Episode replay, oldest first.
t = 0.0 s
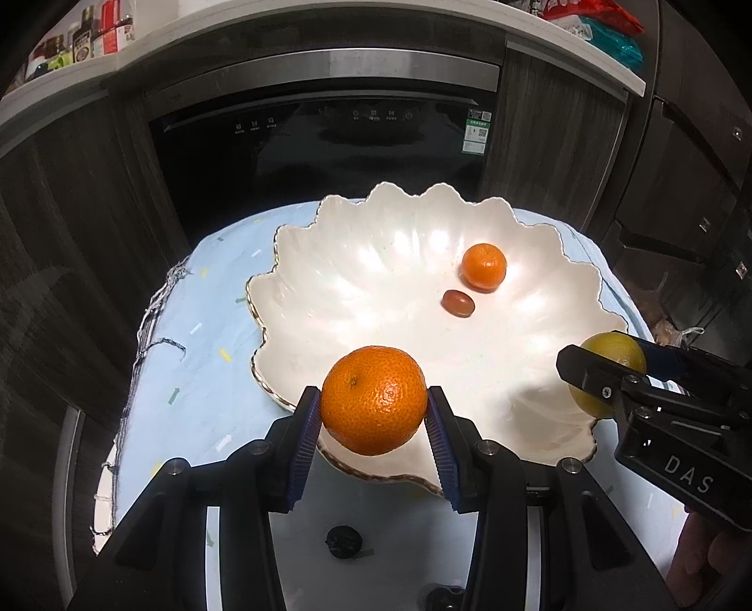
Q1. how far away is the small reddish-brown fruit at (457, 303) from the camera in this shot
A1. The camera is 23.6 cm from the small reddish-brown fruit at (457, 303).

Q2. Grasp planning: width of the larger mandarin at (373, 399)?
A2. Something like 4.1 cm.

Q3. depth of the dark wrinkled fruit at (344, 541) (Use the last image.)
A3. About 12.9 cm from the camera.

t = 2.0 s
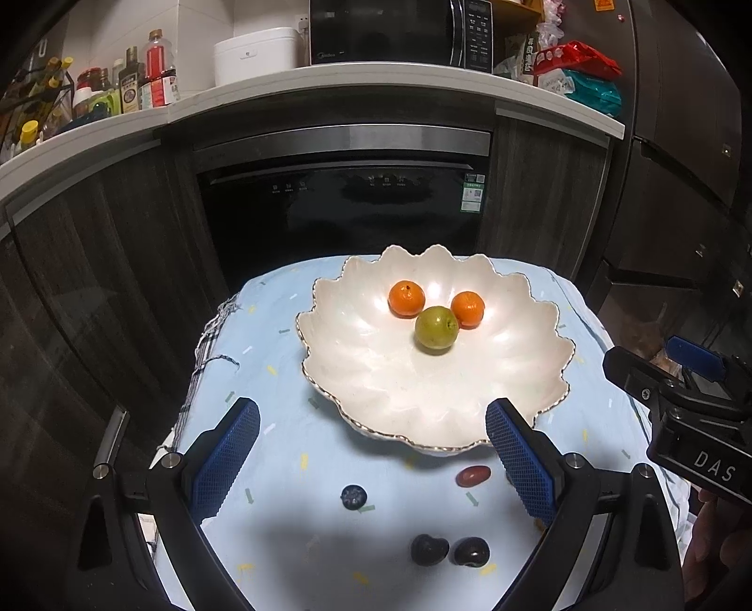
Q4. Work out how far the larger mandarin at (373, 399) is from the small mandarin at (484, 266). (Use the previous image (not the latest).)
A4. Around 19.2 cm.

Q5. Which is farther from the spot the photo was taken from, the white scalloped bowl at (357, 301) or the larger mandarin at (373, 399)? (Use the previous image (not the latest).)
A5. The farther one is the white scalloped bowl.

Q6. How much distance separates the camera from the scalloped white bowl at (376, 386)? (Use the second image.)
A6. 28.7 cm from the camera.

